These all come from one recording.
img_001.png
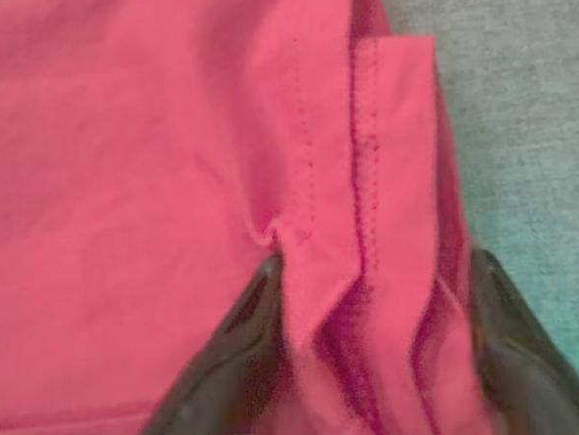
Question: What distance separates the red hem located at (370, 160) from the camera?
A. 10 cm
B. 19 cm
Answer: A.

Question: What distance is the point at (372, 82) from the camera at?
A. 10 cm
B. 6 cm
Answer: A.

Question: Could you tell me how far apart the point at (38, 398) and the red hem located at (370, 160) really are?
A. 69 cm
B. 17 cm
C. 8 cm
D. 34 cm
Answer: C.

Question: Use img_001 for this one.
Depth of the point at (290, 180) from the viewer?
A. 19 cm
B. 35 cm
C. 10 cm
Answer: C.

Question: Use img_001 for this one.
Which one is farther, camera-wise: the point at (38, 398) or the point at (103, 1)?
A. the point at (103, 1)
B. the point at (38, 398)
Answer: A.

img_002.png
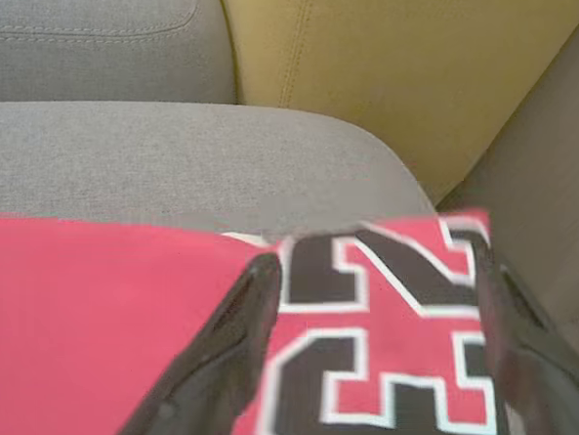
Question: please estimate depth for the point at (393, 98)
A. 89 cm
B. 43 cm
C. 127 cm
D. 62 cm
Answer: B.

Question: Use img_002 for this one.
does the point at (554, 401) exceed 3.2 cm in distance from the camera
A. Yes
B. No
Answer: A.

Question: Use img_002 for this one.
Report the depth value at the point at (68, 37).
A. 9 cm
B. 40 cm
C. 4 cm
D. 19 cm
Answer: B.

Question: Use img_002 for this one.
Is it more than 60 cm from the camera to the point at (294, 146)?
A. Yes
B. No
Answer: B.

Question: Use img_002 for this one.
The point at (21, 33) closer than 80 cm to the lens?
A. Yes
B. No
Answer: A.

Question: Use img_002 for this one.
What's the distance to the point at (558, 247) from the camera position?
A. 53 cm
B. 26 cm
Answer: A.

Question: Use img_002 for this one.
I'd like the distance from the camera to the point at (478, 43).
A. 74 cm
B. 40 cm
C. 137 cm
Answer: B.

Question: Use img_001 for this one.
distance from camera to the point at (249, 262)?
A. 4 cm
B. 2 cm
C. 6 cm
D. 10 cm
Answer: D.

